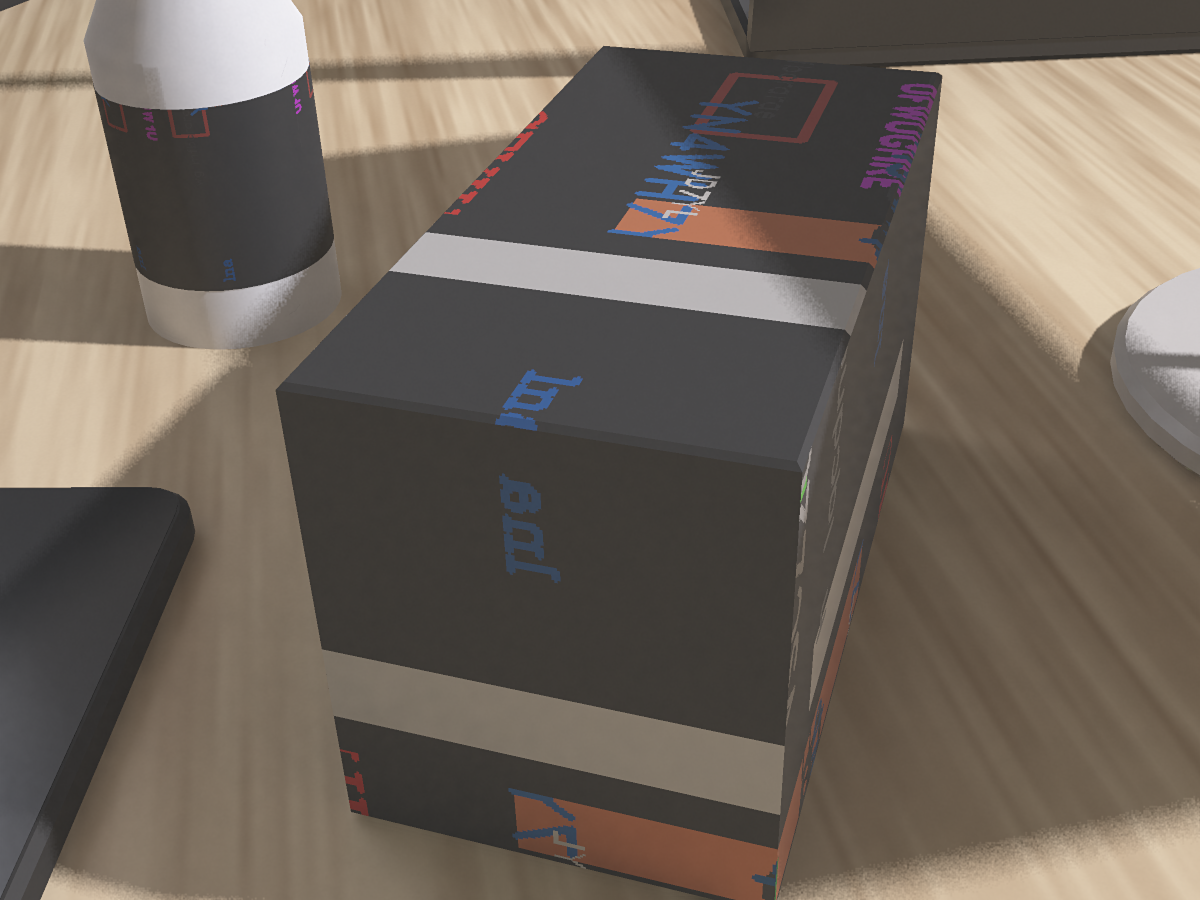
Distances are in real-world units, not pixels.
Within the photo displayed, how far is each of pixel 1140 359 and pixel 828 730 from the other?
0.124m

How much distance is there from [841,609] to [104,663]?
0.117 metres

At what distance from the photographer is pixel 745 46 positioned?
474mm

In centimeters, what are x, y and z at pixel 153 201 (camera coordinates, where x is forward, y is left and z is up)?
(31.0, 9.6, 5.4)

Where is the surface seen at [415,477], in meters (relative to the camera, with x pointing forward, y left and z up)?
(0.171, 0.022, -0.003)

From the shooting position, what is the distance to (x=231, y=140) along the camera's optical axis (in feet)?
0.990

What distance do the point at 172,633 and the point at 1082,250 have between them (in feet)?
0.782

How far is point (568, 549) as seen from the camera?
170mm

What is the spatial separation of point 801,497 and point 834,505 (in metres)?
0.035

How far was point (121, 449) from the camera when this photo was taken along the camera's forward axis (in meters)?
0.295

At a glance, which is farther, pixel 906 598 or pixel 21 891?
pixel 906 598

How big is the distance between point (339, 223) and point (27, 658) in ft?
0.592

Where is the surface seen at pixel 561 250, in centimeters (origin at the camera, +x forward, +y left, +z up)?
(19.8, 0.5, 2.7)

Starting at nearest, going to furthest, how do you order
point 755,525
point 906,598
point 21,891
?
point 755,525, point 21,891, point 906,598

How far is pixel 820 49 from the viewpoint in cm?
46.6

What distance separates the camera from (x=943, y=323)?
329 millimetres

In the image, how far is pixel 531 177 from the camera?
219 millimetres

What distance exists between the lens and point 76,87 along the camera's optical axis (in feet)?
1.561

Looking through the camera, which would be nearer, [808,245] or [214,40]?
[808,245]

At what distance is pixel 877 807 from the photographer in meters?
0.211

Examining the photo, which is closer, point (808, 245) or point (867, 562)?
point (808, 245)

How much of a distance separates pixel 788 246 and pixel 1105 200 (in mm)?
219

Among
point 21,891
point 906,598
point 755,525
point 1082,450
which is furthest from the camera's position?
point 1082,450
